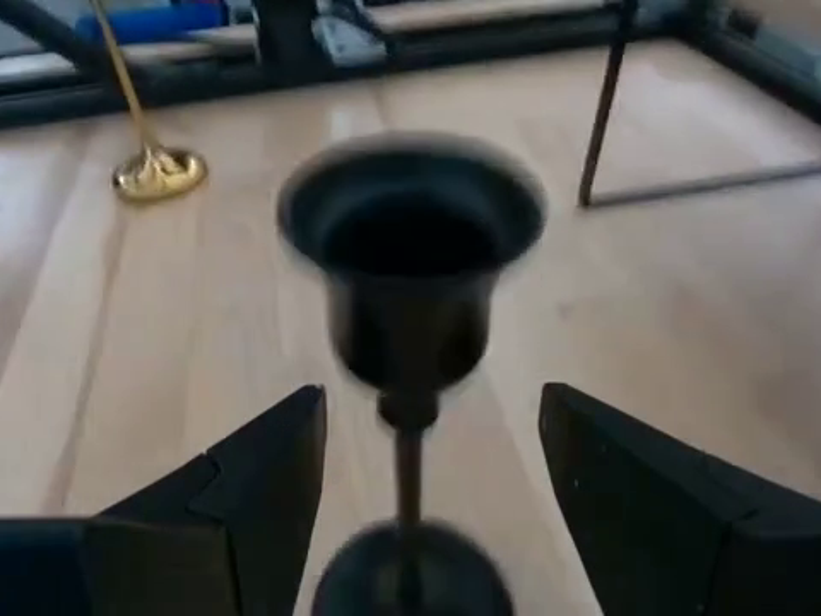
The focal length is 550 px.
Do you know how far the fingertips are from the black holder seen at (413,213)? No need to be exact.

4 cm

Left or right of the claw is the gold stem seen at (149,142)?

Left

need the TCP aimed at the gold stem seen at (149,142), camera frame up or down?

Up

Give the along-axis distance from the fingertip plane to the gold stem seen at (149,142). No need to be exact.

36 cm

